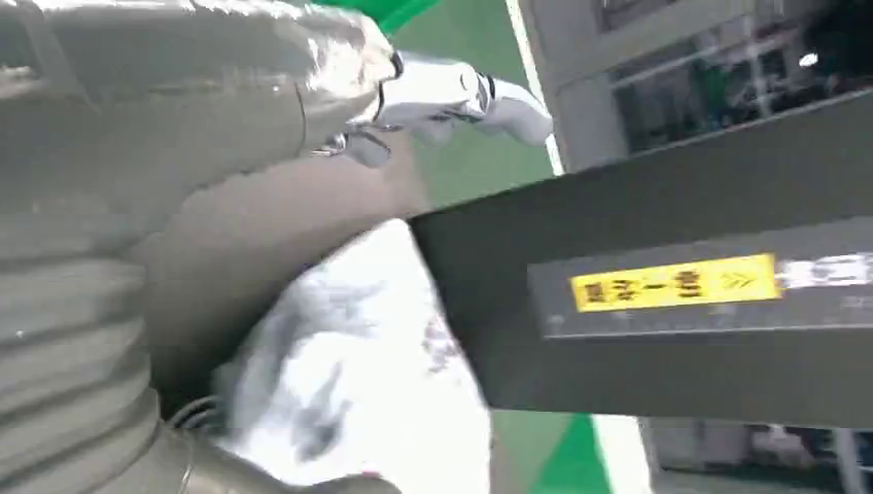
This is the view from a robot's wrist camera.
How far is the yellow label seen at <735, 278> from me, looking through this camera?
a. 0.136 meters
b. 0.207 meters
b
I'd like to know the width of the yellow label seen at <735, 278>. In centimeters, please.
2.1 centimeters
